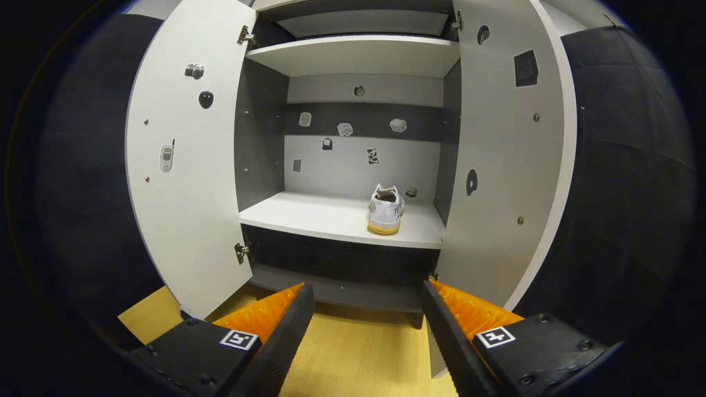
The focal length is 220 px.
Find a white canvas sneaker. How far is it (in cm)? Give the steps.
Location: (388, 203)
Opposite edges: (369, 207), (403, 212)
Size in the image = √((403 − 369)² + (212 − 207)²) = 34 px
True size ≈ 7.4 cm
Depth = focal length × true size / size in the image = 220 × 7.4 / 34 = 47.9 cm
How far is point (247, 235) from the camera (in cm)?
50.8
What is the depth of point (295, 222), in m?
0.487
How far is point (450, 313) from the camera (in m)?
0.092
